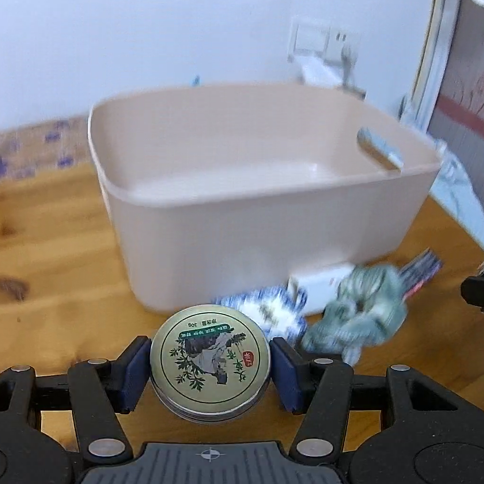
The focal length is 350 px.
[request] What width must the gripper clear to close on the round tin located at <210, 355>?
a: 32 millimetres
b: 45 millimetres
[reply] b
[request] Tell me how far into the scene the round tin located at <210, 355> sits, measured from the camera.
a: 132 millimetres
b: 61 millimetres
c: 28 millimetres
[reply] a
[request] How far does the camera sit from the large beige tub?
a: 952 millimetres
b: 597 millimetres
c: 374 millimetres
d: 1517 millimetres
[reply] c
